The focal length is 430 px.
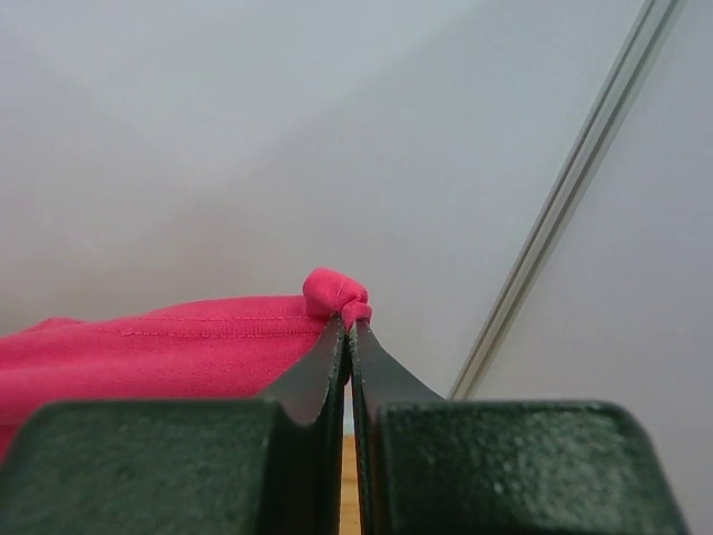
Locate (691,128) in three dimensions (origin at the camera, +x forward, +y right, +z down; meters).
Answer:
(0.437, 0.349, -0.140)

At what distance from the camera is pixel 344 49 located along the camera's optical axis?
0.490 metres

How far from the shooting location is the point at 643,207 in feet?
1.571

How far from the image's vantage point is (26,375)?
146mm

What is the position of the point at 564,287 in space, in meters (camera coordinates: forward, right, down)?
(0.586, 0.290, 0.029)

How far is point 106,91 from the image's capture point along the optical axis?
1.605 ft

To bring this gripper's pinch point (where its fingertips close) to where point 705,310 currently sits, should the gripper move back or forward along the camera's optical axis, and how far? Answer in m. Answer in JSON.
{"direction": "forward", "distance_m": 0.254}

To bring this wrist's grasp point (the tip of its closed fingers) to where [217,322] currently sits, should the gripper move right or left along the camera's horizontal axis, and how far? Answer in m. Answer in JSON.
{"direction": "left", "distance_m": 0.046}

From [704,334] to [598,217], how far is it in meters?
0.189

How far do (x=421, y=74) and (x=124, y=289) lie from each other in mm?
505

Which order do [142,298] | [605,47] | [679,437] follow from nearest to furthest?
[679,437]
[605,47]
[142,298]

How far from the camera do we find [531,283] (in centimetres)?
65.1

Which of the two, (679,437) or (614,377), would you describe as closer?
(679,437)

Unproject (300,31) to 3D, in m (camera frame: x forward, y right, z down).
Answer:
(0.477, -0.057, -0.260)

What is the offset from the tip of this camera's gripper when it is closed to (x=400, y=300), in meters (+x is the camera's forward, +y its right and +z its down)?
(0.540, 0.079, 0.035)

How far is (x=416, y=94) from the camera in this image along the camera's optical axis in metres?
0.522

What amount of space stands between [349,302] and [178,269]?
1.775 feet

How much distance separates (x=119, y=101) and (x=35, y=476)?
56.6cm

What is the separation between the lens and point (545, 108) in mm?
540

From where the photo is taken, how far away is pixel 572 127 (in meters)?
0.553

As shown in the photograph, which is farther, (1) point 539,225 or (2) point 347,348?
(1) point 539,225

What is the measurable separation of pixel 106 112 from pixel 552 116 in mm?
545

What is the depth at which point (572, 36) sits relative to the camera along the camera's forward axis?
1.627 feet

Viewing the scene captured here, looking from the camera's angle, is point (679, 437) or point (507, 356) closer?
point (679, 437)

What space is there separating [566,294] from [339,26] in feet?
1.454

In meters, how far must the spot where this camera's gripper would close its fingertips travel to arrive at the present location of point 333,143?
0.434

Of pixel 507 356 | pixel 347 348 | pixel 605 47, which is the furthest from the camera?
pixel 507 356
